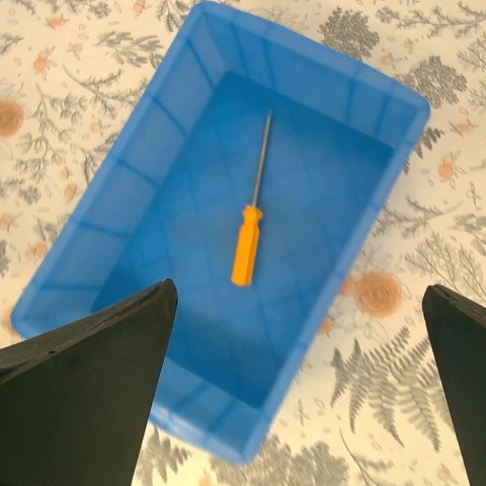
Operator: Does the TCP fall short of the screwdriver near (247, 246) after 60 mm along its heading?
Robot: yep
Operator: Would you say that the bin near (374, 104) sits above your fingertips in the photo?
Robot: yep
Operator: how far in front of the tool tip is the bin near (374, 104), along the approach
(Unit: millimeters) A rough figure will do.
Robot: 203 mm
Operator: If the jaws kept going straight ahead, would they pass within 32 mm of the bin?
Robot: nope
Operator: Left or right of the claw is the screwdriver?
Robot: left
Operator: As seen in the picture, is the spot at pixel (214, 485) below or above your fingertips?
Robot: below
